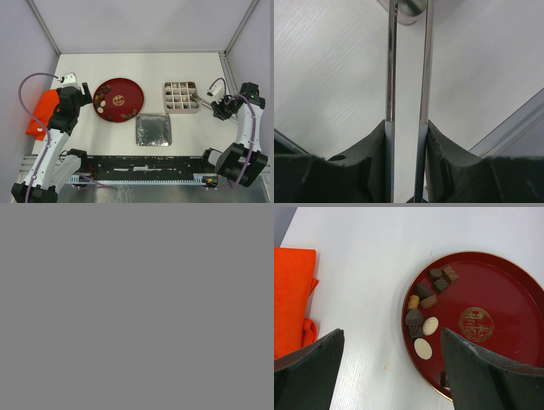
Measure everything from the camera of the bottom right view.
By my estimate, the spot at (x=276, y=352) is 30.0 cm from the camera.
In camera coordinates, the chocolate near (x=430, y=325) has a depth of 34.9 cm.
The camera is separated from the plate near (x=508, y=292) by 40.2 cm.
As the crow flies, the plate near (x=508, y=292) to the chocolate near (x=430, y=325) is 19.0 cm.
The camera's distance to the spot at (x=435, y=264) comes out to 38.3 cm.
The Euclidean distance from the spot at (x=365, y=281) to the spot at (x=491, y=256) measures 27.1 cm.
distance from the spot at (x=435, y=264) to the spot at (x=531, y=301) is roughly 21.7 cm
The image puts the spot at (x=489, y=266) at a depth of 41.4 cm.
